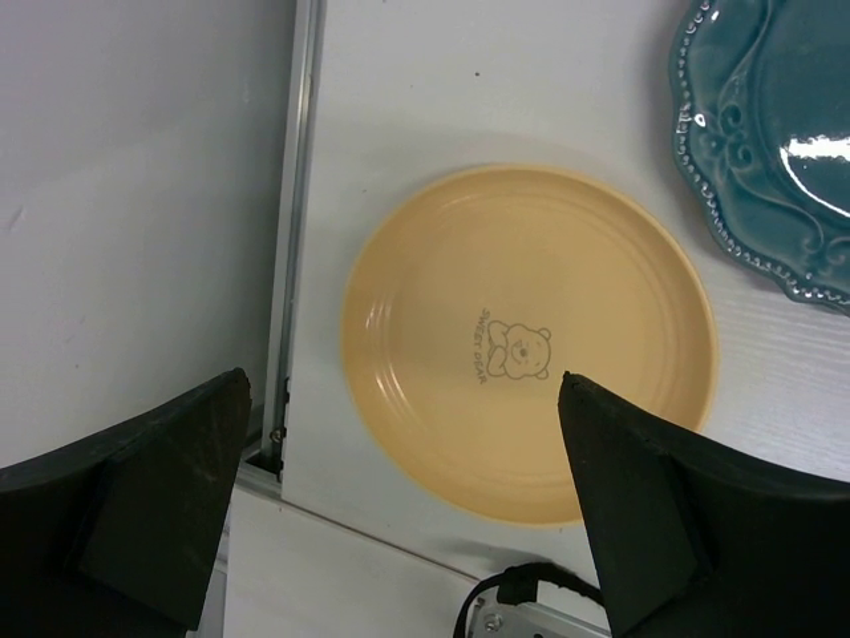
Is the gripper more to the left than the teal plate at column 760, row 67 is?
Yes
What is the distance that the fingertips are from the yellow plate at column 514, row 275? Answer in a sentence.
The yellow plate at column 514, row 275 is located 0.149 metres from the end effector's fingertips.
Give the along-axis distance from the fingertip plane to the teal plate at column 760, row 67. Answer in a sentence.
The forward distance from the fingertips along the gripper's pointing direction to the teal plate at column 760, row 67 is 0.143 metres.
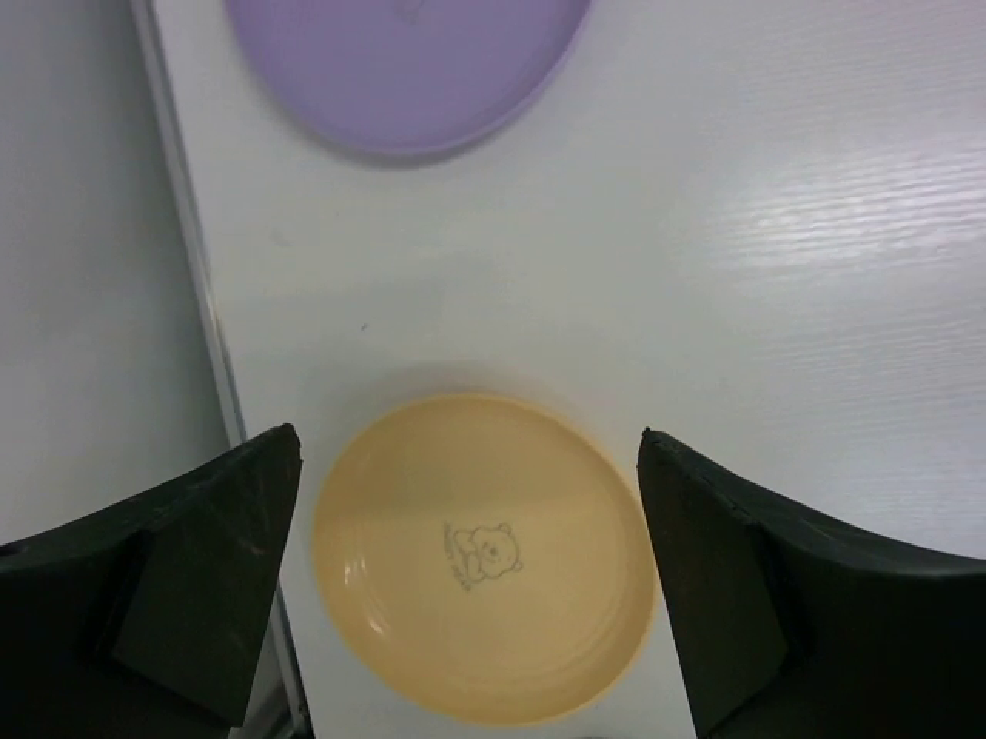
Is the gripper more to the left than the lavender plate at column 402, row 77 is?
No
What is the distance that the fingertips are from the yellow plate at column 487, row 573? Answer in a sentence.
The yellow plate at column 487, row 573 is located 0.229 metres from the end effector's fingertips.
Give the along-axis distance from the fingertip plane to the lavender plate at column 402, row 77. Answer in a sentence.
The forward distance from the fingertips along the gripper's pointing direction to the lavender plate at column 402, row 77 is 0.239 metres.
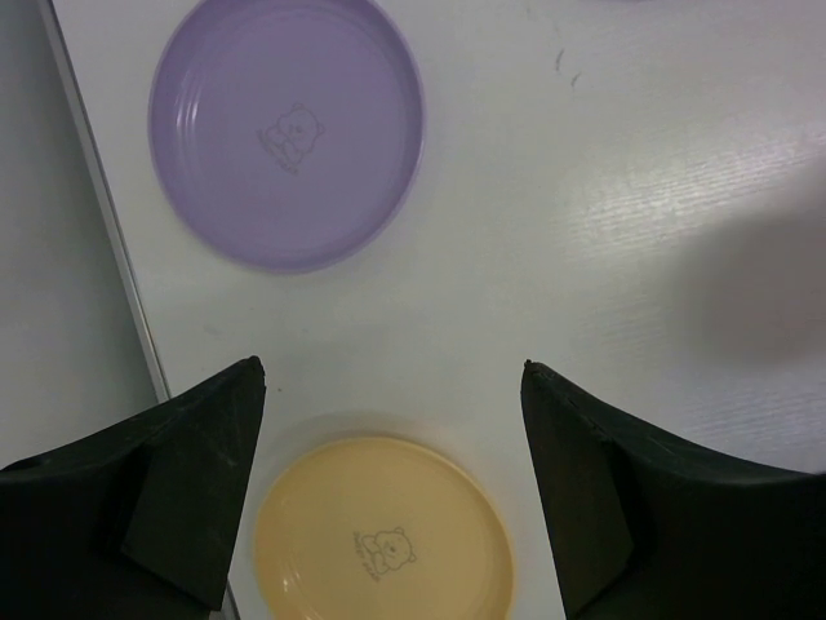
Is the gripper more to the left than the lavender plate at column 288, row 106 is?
No
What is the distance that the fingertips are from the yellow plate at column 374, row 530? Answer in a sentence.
The yellow plate at column 374, row 530 is located 0.284 metres from the end effector's fingertips.
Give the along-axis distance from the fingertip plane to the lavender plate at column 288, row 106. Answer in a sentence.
The forward distance from the fingertips along the gripper's pointing direction to the lavender plate at column 288, row 106 is 0.261 metres.
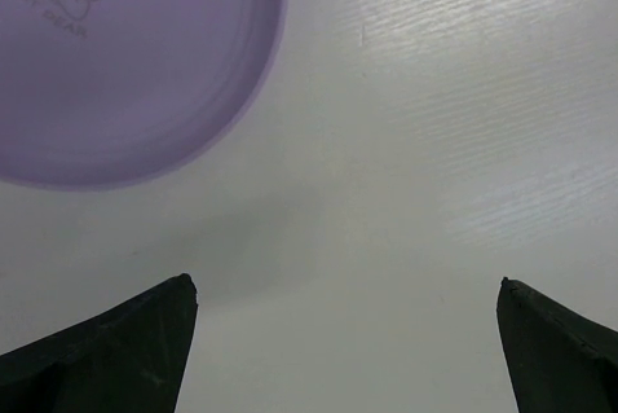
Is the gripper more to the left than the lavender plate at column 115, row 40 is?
No
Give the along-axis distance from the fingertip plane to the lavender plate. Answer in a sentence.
The forward distance from the fingertips along the gripper's pointing direction to the lavender plate is 0.142 metres.
